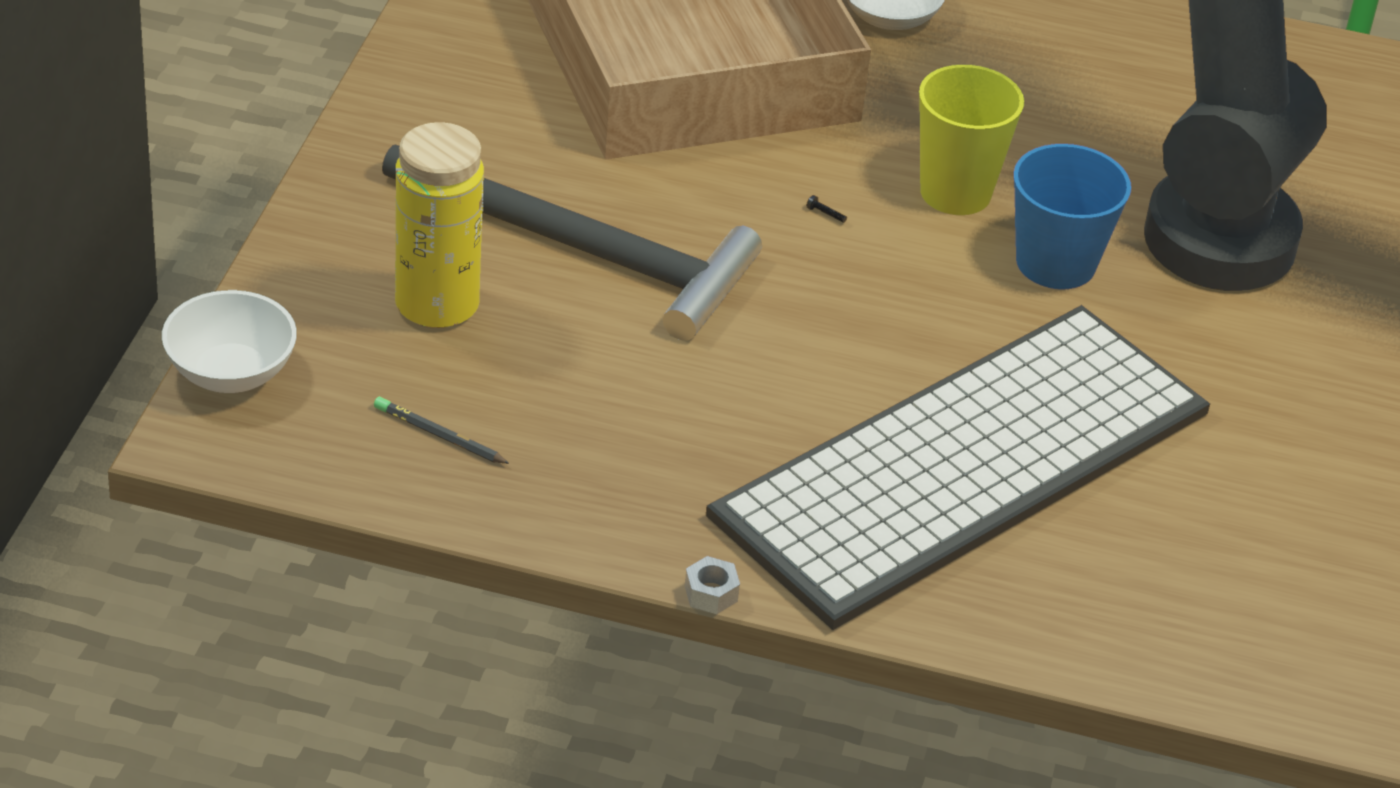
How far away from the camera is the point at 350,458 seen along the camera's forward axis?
2.099 meters

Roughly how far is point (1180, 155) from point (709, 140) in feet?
1.207

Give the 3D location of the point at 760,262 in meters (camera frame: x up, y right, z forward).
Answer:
(0.097, 0.045, 2.283)

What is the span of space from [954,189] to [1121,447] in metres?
0.280

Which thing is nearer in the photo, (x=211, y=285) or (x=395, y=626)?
(x=395, y=626)

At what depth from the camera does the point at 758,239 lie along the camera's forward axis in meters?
2.269

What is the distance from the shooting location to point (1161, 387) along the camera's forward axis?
2187 millimetres

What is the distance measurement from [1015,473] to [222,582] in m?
0.996

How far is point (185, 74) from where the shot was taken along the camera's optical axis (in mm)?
3414

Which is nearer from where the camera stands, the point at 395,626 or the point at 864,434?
the point at 864,434

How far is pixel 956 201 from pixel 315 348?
0.502 metres

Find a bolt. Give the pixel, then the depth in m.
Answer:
(824, 208), 2.322 m

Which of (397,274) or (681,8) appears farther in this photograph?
(681,8)

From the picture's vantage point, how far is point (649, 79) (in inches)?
91.44

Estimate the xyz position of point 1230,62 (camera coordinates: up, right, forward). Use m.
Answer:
(0.236, 0.378, 2.198)

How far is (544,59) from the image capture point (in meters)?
2.447

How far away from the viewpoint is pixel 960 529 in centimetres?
207.1

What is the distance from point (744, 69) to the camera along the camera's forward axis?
234.3cm

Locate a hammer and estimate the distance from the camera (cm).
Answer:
(628, 250), 224.8 cm
